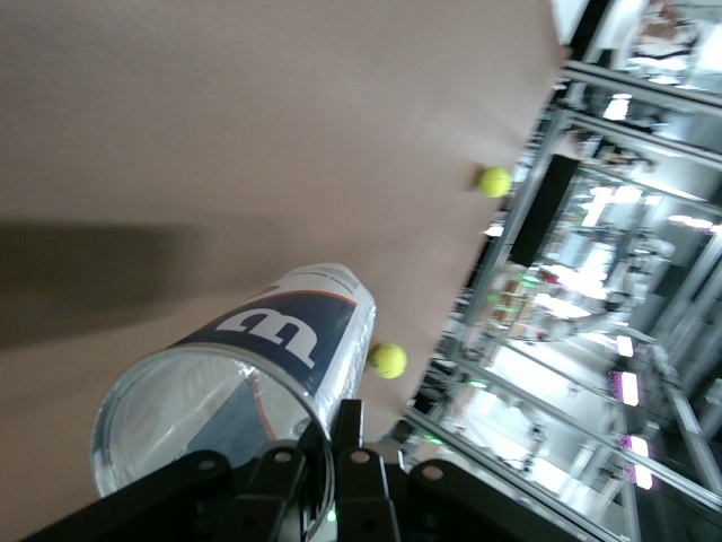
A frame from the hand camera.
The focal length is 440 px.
Operator: At which pixel can you see the can, and how far away, in centimetres?
Robot: <270, 350>, 13 centimeters
Operator: Compute the depth of the spot at pixel <252, 496> in camera coordinates. No need to be exact.
Robot: 9 centimeters
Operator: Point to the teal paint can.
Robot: no teal paint can visible
Operator: How far is the spot at pixel <480, 181> located from the spot at pixel <147, 256>? No need to be exact.
Robot: 83 centimeters
